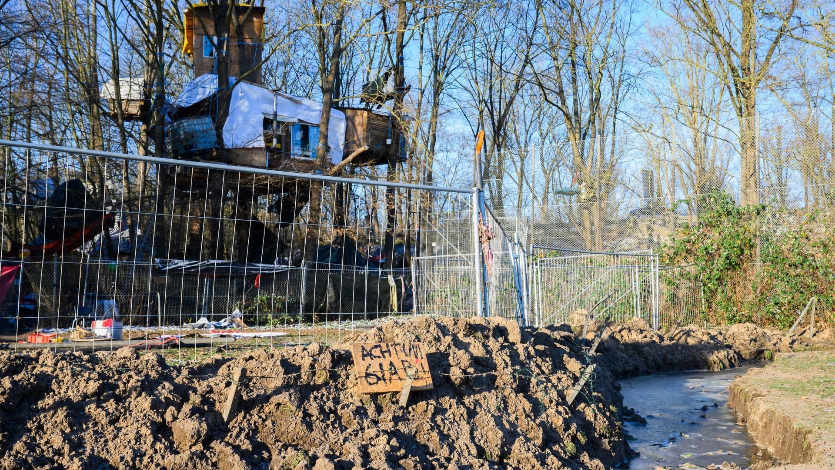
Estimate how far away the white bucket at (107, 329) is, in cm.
786.3
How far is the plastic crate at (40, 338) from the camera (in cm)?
728.9
